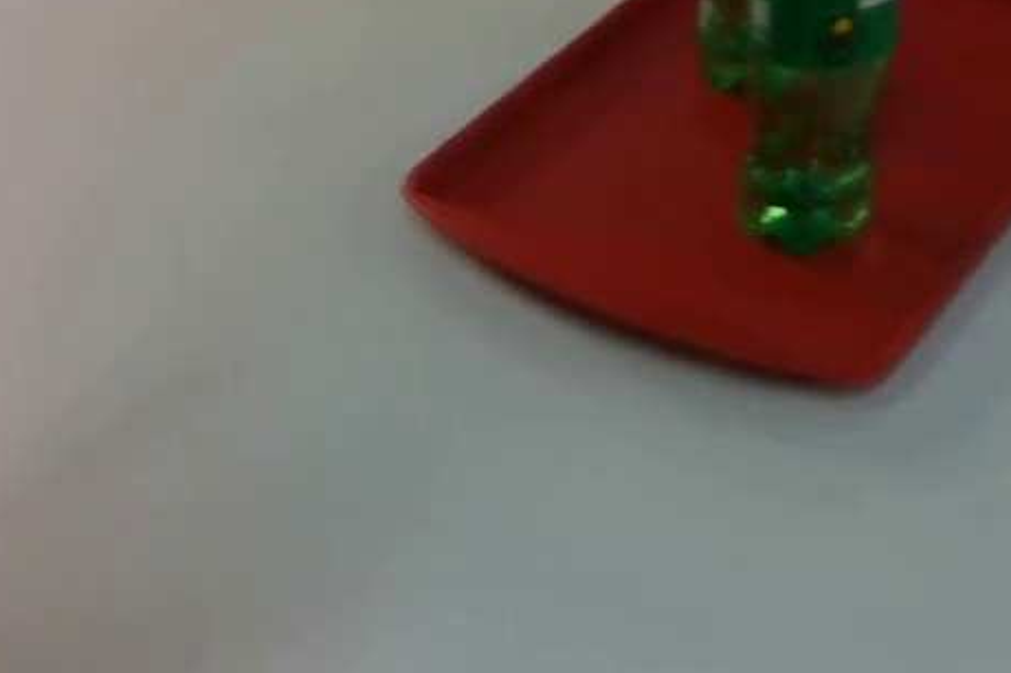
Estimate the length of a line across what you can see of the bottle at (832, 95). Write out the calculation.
Real size ≈ 5.2 cm
Endpoints: (753, 92), (879, 97)
Size in pixels = √((879 - 753)² + (97 - 92)²) = 126 px
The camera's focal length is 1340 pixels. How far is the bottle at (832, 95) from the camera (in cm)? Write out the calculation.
Depth = focal length × real size / size in pixels = 1340 × 5.2 / 126 = 55.3 cm
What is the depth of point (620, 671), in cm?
46.7
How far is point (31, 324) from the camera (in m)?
0.60
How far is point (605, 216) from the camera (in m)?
0.63
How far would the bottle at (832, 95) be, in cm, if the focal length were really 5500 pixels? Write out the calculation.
Depth = focal length × real size / size in pixels = 5500 × 5.2 / 126 = 227.0 cm
